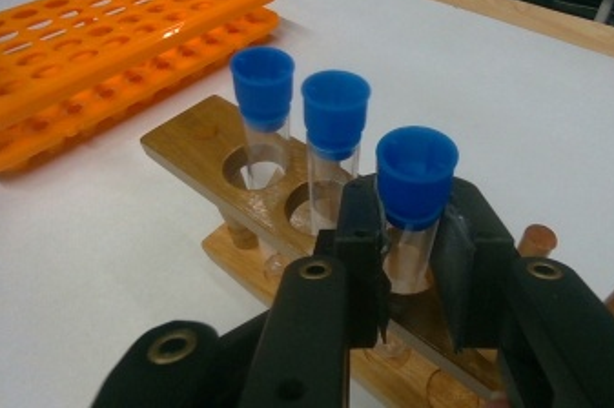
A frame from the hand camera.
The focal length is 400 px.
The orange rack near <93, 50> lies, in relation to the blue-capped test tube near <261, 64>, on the left side of it in the image.
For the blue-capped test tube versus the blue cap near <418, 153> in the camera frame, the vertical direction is up.
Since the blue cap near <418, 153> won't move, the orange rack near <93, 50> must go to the right in the image to meet it.
